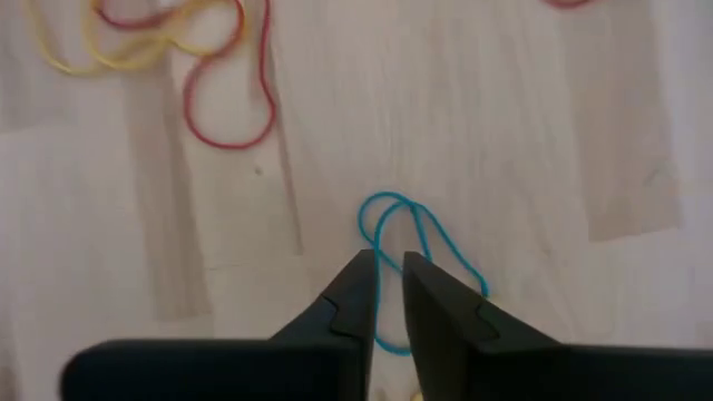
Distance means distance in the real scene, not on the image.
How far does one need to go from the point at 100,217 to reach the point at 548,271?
21.6cm

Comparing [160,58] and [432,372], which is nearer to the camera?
[432,372]

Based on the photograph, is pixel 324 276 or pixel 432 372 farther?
pixel 324 276

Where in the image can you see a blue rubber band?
(422, 231)

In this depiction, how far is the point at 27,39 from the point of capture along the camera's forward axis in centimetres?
16.6

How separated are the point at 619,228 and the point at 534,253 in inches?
1.79

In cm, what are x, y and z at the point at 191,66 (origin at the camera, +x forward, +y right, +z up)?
(16.9, -7.9, 6.4)

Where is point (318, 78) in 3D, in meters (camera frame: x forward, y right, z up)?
(0.172, -0.019, 0.059)

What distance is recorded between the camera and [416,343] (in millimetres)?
91

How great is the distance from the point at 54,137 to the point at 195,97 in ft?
0.223

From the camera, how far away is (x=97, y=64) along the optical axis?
167mm

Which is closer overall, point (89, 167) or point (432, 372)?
point (432, 372)

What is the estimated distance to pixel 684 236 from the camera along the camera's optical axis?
0.179 meters

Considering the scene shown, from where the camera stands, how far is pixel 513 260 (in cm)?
17.6

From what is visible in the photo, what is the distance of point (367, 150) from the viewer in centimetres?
17.3

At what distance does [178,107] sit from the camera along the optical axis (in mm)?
169

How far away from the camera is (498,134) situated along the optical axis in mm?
175
